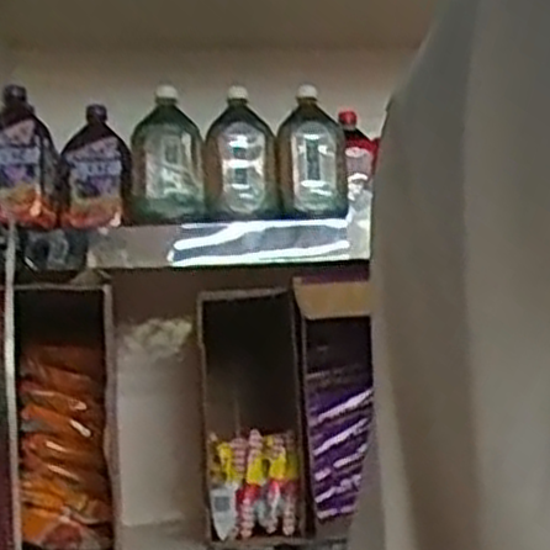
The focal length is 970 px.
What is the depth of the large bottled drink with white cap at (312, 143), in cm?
139.8
